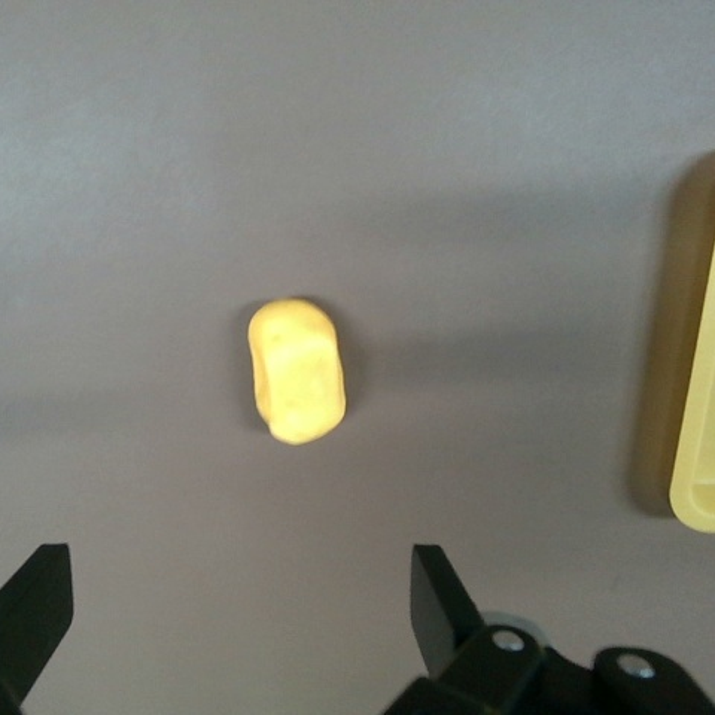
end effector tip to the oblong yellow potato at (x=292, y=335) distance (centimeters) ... 20.3
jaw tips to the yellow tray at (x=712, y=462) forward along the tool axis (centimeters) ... 24.5
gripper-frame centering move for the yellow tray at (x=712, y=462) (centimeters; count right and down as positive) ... (32.2, 3.0)
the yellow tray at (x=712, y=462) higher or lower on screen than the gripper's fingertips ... higher
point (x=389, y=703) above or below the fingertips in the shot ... below
